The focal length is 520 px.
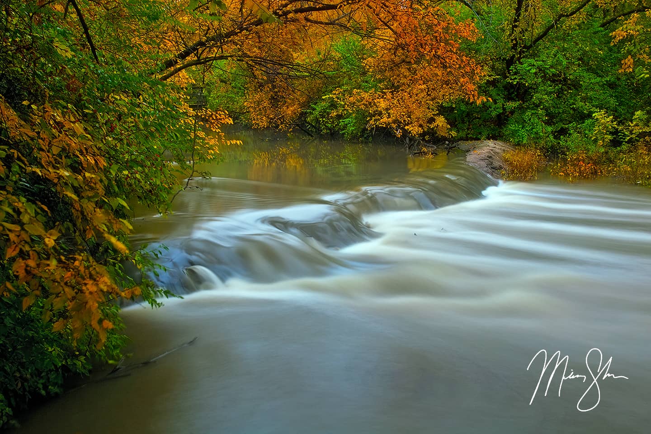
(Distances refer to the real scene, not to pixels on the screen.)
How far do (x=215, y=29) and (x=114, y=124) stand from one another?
4044mm

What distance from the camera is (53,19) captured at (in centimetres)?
396

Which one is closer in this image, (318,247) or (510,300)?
(510,300)

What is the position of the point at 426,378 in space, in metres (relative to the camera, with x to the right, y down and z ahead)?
(0.76, 1.21, 3.91)

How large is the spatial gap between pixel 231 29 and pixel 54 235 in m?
6.59

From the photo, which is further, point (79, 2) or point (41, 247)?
point (79, 2)

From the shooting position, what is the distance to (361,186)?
11312 millimetres

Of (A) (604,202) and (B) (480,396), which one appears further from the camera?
(A) (604,202)

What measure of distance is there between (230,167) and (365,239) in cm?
788

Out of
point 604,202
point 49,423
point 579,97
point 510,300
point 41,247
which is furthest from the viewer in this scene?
point 579,97

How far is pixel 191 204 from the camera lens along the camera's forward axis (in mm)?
8531

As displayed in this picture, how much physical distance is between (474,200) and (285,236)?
6.11 meters

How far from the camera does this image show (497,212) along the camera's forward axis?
10.4 metres

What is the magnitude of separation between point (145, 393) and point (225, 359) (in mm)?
721

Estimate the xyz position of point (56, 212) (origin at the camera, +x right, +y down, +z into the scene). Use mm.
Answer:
(-1655, -29, 3217)

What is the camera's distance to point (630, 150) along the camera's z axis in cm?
1490

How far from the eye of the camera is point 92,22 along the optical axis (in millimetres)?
4930

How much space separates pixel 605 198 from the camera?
1148cm

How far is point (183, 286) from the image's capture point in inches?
215

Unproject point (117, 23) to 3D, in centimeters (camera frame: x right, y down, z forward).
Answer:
(-201, -187, 505)

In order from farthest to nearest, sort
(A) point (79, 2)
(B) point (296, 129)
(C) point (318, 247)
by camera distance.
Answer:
(B) point (296, 129) > (C) point (318, 247) > (A) point (79, 2)

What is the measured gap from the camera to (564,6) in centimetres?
1667

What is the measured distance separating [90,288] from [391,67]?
7191mm
